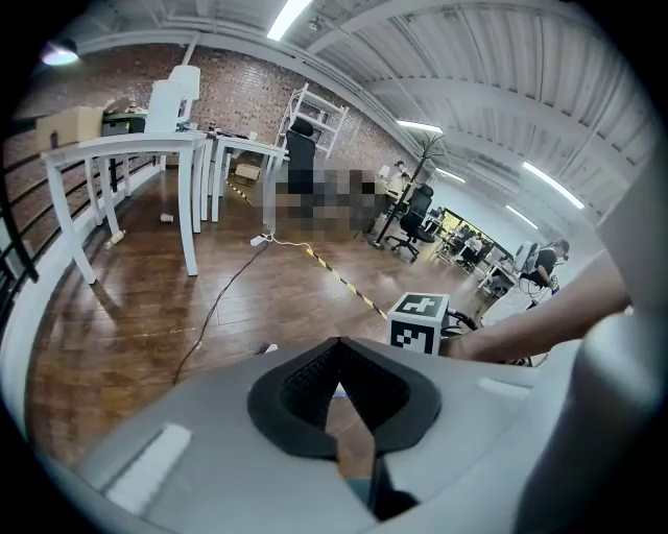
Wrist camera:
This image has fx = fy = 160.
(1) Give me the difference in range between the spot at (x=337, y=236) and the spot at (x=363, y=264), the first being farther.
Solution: 0.32 meters.
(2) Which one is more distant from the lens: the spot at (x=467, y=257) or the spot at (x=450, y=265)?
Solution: The spot at (x=467, y=257).
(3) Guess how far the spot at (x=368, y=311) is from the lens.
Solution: 1.14 meters.
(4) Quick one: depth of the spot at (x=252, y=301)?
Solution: 0.83 meters.
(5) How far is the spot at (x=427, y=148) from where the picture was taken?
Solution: 1.57 meters.
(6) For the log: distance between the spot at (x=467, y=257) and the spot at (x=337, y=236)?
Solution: 4.46 meters.
